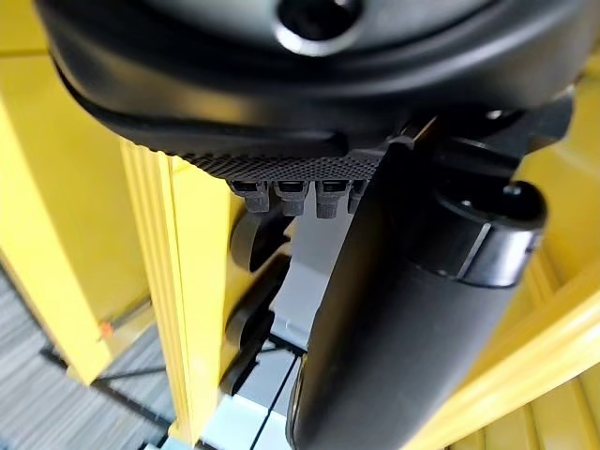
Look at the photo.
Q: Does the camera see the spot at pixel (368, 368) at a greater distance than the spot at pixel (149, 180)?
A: no
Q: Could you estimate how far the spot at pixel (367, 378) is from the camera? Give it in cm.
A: 8.3
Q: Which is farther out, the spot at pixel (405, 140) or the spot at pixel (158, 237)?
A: spot at pixel (158, 237)
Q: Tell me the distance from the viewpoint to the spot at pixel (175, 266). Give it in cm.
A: 37.7
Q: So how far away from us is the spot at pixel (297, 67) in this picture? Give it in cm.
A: 5.2
